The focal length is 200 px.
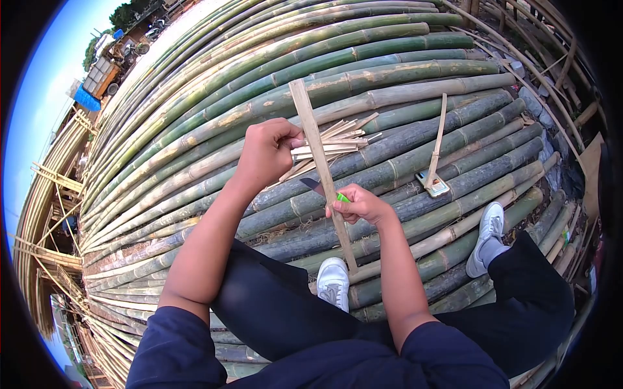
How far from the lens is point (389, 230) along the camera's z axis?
0.372m

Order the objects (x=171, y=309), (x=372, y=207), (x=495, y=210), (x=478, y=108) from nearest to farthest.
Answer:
(x=171, y=309) → (x=372, y=207) → (x=495, y=210) → (x=478, y=108)

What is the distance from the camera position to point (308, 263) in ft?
2.147

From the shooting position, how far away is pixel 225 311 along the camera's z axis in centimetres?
31.6

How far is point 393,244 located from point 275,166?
0.273 meters

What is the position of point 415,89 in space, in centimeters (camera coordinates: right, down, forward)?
(45.9, -43.4, 69.6)

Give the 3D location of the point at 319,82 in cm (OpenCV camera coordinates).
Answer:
(4.1, -45.0, 75.7)

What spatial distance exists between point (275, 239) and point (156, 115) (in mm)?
1432

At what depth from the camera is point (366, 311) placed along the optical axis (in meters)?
0.584

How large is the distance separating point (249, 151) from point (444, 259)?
2.216 feet

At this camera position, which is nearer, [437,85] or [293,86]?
[293,86]

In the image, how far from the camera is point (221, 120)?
0.855 metres

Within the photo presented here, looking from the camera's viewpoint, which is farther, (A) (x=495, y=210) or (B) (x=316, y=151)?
(A) (x=495, y=210)

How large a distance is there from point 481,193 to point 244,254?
76.5 cm

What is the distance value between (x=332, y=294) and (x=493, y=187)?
689mm

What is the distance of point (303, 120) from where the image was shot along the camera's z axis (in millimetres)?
289

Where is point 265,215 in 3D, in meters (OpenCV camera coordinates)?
(-0.155, 0.091, 0.688)

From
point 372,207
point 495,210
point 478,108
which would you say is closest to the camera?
point 372,207

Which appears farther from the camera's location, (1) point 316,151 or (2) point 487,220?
(2) point 487,220

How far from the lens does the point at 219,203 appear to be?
0.888 ft

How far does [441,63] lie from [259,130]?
36.43 inches

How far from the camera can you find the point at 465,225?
1.758ft

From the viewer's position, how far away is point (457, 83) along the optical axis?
24.99 inches
